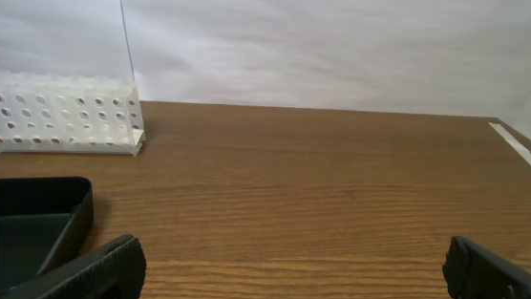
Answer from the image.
I need the approach-axis distance from the fingertips to the white perforated plastic rack at pixel x=56, y=113. (Unit: cm) Round it. Format: JSON
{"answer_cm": 30}
Along the gripper's pointing direction, would the tray at pixel x=41, y=207 lie beyond a 30 cm advance? Format: JSON
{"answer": false}
You're trying to reach the tray at pixel x=41, y=207. Move left or right? Format: JSON
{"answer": "left"}
which way to nudge the arm for the white perforated plastic rack at pixel x=56, y=113, left or right
Format: JSON
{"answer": "left"}
